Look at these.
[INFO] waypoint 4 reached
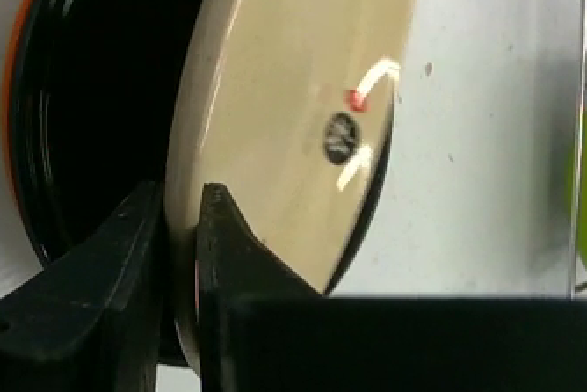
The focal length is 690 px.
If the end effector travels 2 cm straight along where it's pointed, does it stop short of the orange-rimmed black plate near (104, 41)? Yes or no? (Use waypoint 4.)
yes
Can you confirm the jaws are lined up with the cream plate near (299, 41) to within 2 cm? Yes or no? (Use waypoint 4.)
no
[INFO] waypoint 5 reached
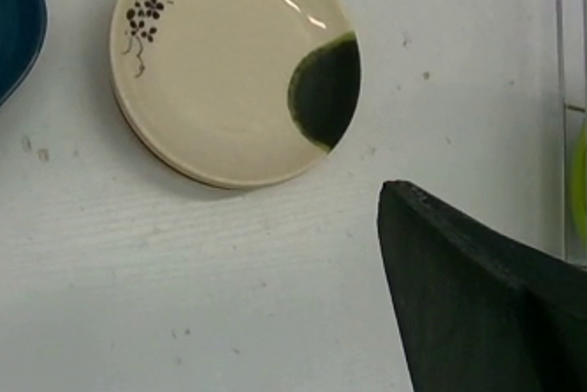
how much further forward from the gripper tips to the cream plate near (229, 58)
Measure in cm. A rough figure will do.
20 cm
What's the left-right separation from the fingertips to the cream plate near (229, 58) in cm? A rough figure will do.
right: 2 cm
